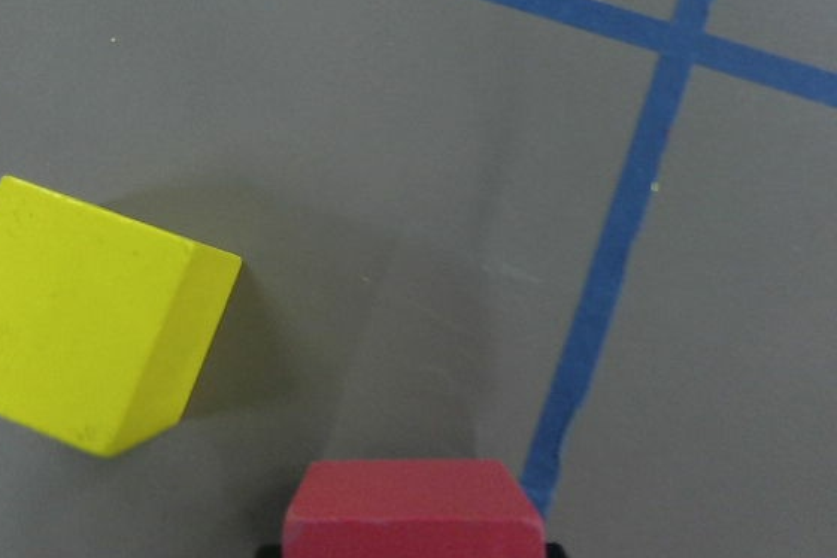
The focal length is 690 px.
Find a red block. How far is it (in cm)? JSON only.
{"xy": [354, 508], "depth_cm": 14.3}
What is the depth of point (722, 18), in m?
0.20
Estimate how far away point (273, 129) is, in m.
0.21
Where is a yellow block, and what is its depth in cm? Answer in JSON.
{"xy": [82, 314], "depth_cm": 15.2}
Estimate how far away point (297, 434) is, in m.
0.20
